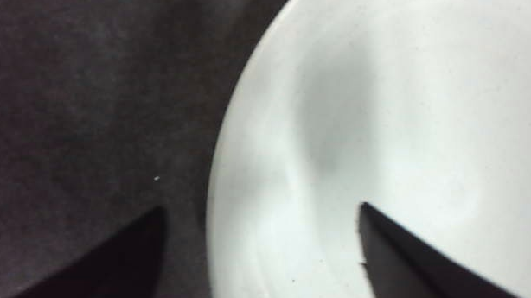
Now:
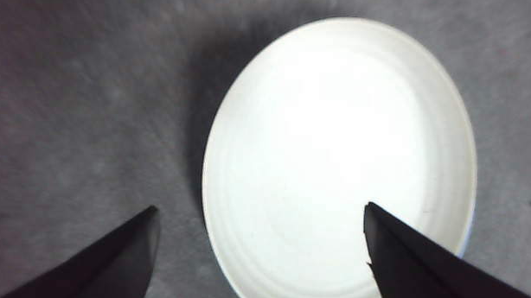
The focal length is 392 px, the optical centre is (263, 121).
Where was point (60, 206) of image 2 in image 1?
out of view
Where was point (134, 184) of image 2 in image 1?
out of view
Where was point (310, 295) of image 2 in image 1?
out of view
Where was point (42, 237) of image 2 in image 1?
out of view
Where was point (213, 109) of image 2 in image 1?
out of view
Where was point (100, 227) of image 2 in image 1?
out of view
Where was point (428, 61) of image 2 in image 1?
out of view
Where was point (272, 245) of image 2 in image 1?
out of view
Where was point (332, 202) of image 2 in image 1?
out of view
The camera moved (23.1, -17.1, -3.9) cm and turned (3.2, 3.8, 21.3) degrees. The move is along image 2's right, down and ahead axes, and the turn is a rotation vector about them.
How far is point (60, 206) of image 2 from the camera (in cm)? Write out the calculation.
Same point in image 1: out of view, so can't triangulate
Depth by eye ≈ 22.9 cm
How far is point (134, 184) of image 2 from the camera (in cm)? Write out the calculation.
Same point in image 1: out of view, so can't triangulate
Depth by eye ≈ 24.2 cm
